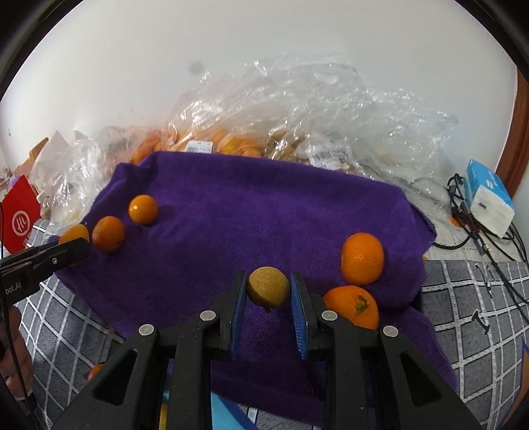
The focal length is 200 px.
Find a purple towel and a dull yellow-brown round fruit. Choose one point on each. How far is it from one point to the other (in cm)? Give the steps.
Purple towel: at (230, 212), depth ≈ 20.8 cm
Dull yellow-brown round fruit: at (267, 288), depth ≈ 10.6 cm
Gap across the image ≈ 6.1 cm
Depth gap = 20.8 − 10.6 = 10.2 cm
Distance = √(gap across the image² + depth gap²) = √(6.1² + 10.2²) = 11.9 cm
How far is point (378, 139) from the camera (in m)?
0.233
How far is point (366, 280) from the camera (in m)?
0.129
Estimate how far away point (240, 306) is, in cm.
8.9
